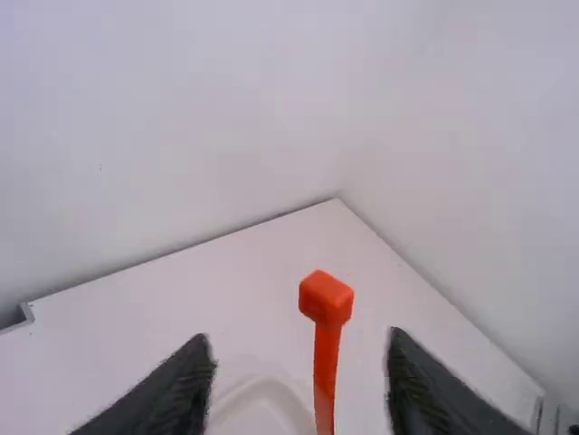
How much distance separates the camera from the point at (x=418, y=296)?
0.851 m
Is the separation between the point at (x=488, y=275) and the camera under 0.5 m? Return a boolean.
false
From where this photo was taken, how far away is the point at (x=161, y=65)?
0.394 m
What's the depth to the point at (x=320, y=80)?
0.616 m
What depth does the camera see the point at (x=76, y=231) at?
0.461 m
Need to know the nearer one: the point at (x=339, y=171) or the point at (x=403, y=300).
the point at (x=403, y=300)
